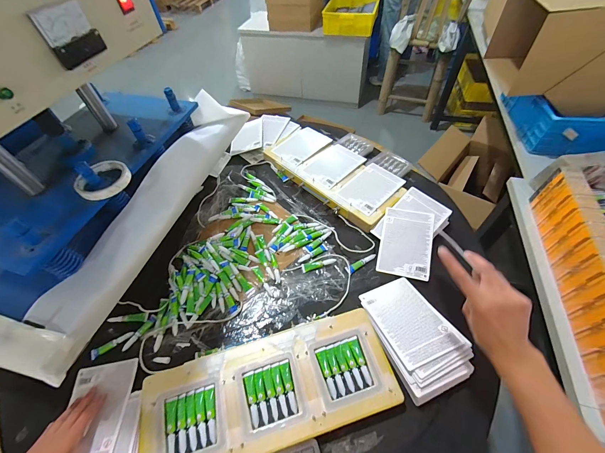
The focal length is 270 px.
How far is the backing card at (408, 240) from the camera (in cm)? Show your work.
Endpoints: (411, 211), (401, 276)
Real span ≈ 16.0 cm
Span in pixels = √((411 − 401)² + (276 − 211)²) = 66 px
Depth = focal length × real span / span in pixels = 270 × 16.0 / 66 = 65.5 cm
